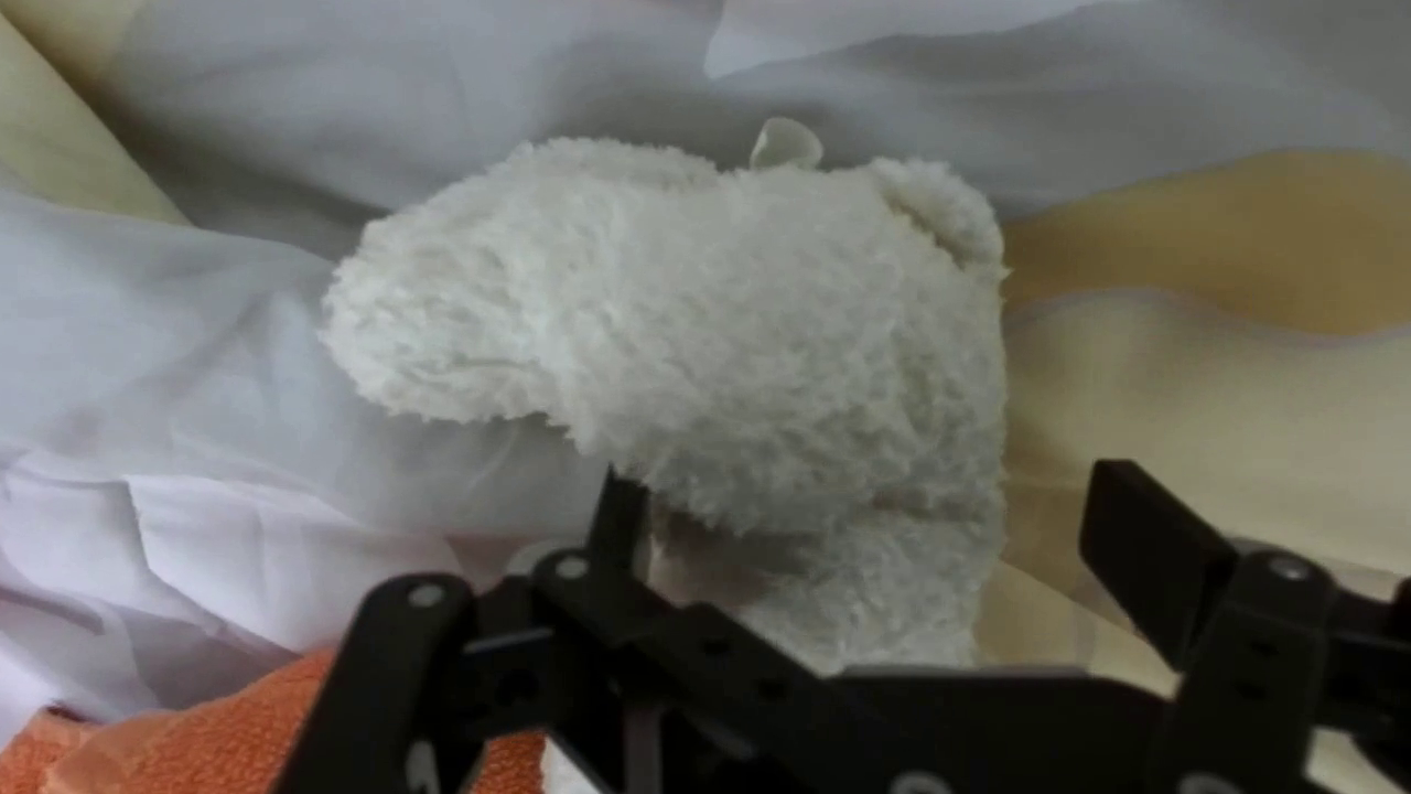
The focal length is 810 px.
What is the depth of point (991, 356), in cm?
13.6
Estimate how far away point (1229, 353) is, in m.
0.174
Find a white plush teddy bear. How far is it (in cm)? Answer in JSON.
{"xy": [736, 318], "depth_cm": 11.7}
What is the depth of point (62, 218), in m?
0.137
